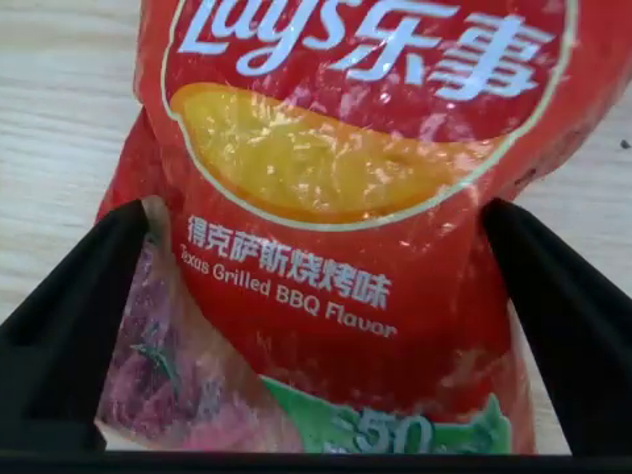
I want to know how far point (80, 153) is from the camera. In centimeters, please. about 18.4 cm
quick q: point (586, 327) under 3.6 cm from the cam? no
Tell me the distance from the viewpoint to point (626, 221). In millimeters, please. about 176 mm
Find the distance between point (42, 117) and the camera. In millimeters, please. about 186 mm
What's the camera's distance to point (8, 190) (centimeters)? about 18.3 cm
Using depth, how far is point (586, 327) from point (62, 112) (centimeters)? about 20.6 cm
